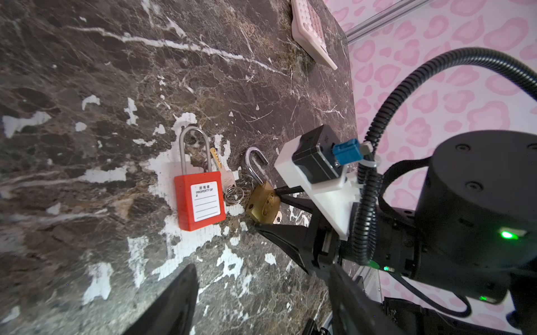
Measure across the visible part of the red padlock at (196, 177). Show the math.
True size ≈ 4.1 cm
Edges: (174, 180), (220, 175)
Size in the image = √((220 - 174)² + (180 - 175)²) = 46 px
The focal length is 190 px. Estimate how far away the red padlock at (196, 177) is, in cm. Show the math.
Distance = focal length × true size / size in the image = 190 × 4.1 / 46 = 16.9 cm
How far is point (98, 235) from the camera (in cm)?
12.9
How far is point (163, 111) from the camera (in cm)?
17.0
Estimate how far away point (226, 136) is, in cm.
22.1
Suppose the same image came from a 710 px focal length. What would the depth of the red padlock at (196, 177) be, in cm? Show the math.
Distance = focal length × true size / size in the image = 710 × 4.1 / 46 = 63.3 cm
